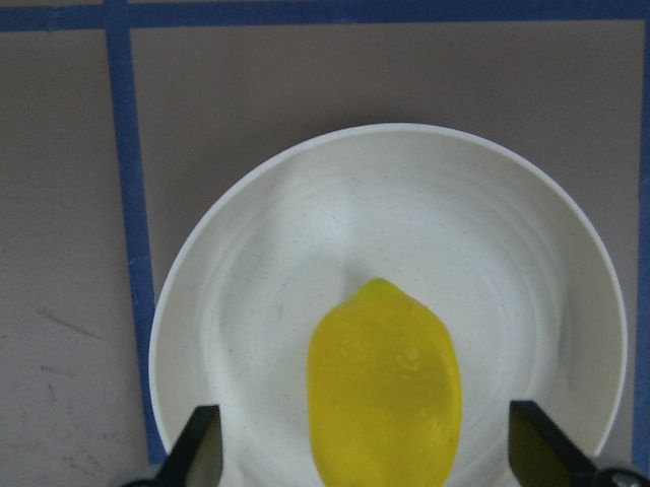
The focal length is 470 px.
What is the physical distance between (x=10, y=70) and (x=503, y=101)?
0.685 ft

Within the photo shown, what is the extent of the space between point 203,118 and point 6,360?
14.0 centimetres

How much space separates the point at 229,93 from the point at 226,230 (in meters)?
0.06

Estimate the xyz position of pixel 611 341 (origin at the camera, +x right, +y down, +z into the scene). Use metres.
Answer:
(0.121, 0.042, 0.201)

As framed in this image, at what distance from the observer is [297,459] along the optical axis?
0.717 ft

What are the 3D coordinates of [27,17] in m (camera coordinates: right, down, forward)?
(-0.122, -0.092, 0.191)

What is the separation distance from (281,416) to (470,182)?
5.26 inches

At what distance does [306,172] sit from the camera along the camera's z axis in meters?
0.19

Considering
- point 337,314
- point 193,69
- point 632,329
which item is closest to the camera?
point 337,314

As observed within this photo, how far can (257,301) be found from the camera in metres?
0.21

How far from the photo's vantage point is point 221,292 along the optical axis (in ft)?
0.67

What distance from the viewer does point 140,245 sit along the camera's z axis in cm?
20.7

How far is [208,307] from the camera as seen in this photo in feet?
0.66

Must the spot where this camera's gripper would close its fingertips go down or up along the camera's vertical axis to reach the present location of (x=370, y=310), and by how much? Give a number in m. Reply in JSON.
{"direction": "up", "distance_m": 0.034}

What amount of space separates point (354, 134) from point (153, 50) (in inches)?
3.65

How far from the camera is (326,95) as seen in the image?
0.20 m

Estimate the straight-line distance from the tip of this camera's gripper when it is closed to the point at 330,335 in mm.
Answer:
28

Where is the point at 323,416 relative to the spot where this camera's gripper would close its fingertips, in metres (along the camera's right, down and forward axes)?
(-0.013, 0.002, 0.003)

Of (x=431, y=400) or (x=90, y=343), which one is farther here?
(x=90, y=343)

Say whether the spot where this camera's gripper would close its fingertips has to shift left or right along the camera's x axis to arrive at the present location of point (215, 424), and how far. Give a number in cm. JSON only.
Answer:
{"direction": "left", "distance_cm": 4.5}

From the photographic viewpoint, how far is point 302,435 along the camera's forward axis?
0.713 ft

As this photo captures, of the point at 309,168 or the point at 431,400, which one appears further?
the point at 309,168

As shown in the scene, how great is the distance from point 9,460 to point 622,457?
295 mm

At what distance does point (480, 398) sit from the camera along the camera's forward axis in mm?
221

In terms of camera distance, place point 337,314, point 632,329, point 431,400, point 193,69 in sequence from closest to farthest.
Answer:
point 431,400
point 337,314
point 193,69
point 632,329

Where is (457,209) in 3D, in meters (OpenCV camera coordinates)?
(0.057, -0.015, 0.205)

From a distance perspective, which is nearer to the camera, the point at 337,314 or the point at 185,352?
the point at 337,314
